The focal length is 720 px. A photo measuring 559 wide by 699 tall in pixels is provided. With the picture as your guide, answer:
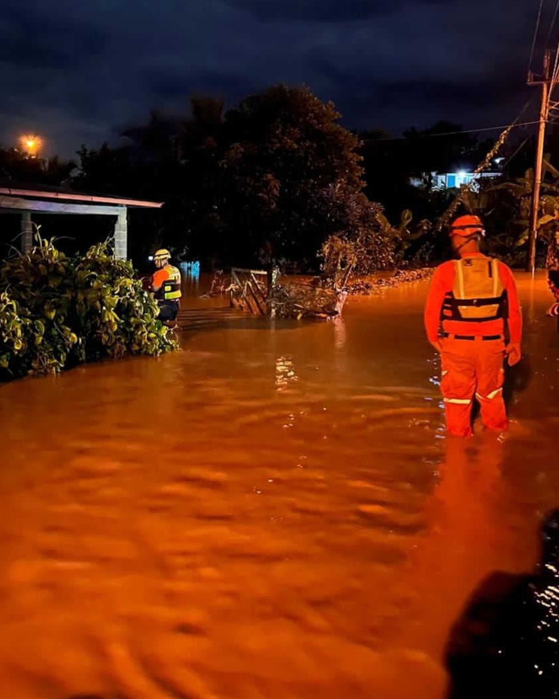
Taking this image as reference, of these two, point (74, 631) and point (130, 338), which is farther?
point (130, 338)

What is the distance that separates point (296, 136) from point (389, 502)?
18919 mm

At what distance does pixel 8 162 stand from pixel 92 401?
2623 cm

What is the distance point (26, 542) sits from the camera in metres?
4.63

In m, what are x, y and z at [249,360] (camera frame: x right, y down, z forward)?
(-0.44, 0.15, 10.54)

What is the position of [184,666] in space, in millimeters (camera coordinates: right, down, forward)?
(-431, 1437, 3402)

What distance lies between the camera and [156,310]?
35.4ft

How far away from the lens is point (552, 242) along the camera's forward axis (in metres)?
29.2

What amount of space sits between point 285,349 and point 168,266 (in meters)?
2.31

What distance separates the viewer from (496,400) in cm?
638

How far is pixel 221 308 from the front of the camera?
16.6m

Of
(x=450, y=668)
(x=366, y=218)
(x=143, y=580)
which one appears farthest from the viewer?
(x=366, y=218)

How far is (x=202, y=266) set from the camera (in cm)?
2626

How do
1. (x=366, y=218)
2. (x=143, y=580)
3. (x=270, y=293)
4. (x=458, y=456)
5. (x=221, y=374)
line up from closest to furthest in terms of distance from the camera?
(x=143, y=580), (x=458, y=456), (x=221, y=374), (x=270, y=293), (x=366, y=218)

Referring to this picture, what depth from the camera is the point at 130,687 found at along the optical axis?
325 cm

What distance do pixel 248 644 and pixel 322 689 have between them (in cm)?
47

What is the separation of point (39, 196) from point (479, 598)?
31.6 feet

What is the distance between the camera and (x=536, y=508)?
17.0ft

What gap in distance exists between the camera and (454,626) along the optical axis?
3744mm

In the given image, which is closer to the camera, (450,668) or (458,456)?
(450,668)

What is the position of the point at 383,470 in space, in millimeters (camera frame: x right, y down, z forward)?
(841, 970, 5947)

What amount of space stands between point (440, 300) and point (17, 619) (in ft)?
12.8

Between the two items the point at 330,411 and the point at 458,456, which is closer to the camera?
the point at 458,456
